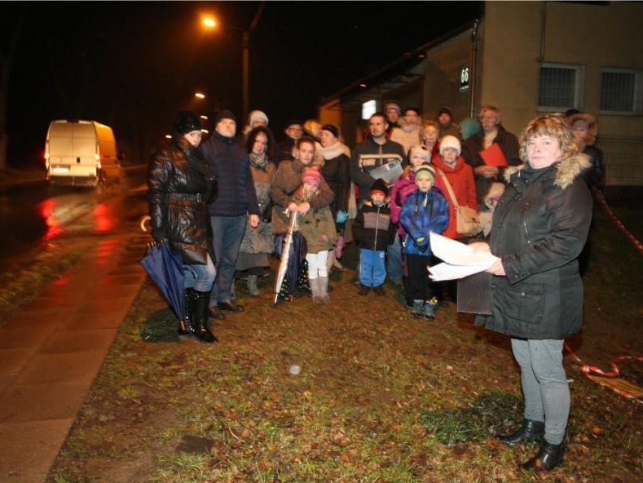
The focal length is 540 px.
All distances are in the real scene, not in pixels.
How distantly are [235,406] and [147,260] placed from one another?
175 centimetres

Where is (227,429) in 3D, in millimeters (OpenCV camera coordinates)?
(-640, 1283, 3700)

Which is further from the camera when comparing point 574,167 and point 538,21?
point 538,21

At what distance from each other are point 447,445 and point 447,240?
1.49 meters

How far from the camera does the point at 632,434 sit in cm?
420

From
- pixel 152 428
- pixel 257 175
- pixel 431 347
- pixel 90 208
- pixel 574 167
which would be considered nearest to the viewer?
pixel 574 167

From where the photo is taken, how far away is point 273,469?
3326 mm

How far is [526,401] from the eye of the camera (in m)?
3.73

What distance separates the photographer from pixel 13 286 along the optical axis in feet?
22.6

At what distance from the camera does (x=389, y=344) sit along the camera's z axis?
5562 mm

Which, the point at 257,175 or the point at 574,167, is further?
the point at 257,175

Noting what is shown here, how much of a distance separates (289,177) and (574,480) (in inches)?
174

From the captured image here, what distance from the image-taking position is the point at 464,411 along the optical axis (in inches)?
168

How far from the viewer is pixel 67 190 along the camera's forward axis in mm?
20750

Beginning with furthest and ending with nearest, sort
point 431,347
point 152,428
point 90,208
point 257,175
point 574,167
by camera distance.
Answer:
1. point 90,208
2. point 257,175
3. point 431,347
4. point 152,428
5. point 574,167

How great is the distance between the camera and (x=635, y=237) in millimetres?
10804

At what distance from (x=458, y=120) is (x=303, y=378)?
48.9 ft

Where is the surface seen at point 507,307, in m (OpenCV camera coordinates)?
(1.18, 0.42, 3.42)

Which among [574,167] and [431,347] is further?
[431,347]

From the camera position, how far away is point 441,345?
568 cm

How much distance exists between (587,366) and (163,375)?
14.1 feet

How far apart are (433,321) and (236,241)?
249 cm

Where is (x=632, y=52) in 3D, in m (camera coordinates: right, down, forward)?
(10.09, -6.12, 17.31)
